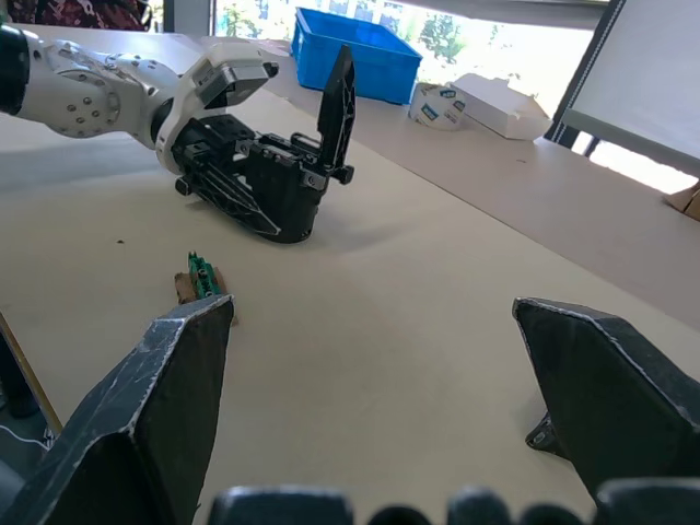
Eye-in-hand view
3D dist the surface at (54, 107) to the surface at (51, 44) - 1.7 inches
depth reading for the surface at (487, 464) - 7.6 inches
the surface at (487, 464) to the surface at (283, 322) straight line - 4.9 inches
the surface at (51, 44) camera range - 11.2 inches
